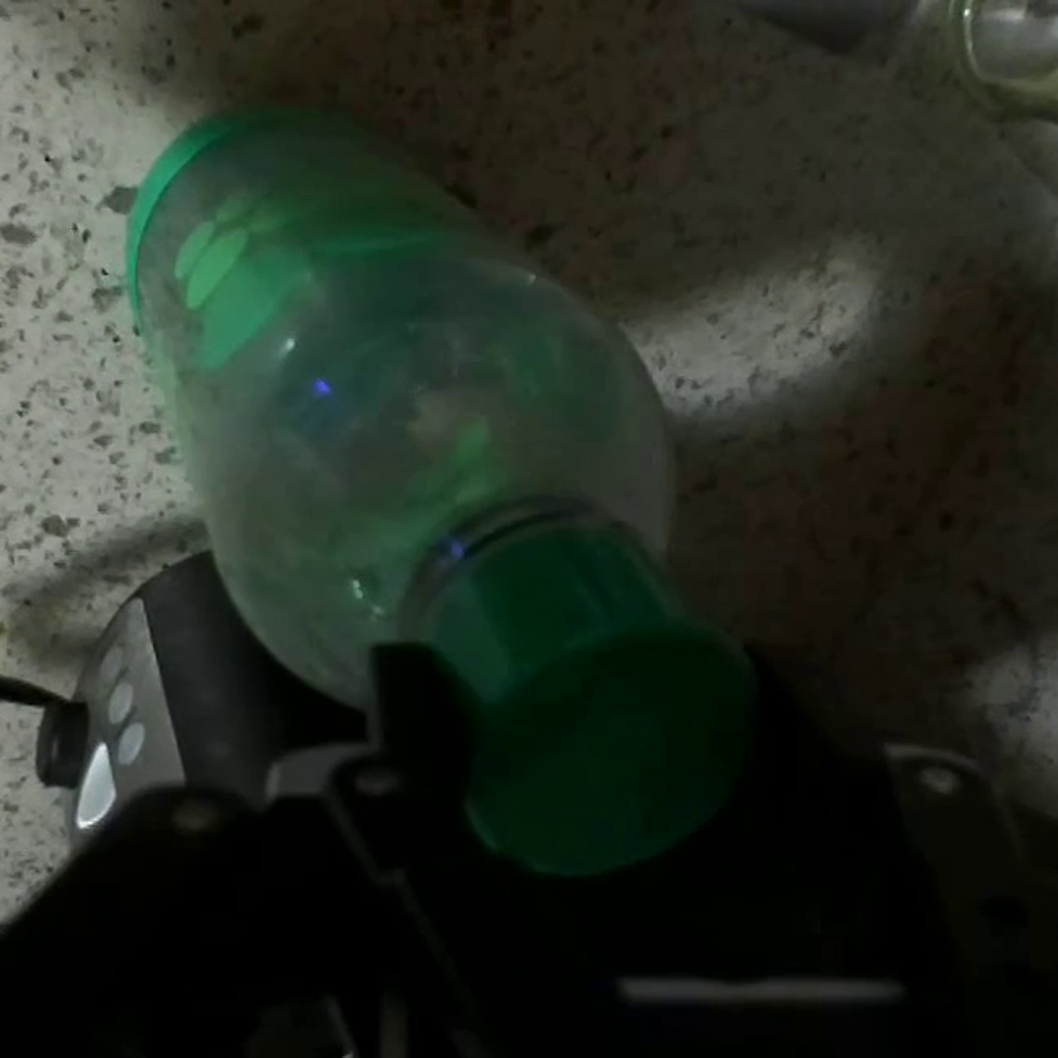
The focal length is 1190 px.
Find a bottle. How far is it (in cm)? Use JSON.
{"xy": [414, 412], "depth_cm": 17.8}
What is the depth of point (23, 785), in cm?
44.1
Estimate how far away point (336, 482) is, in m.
0.181
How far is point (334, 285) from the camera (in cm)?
19.9
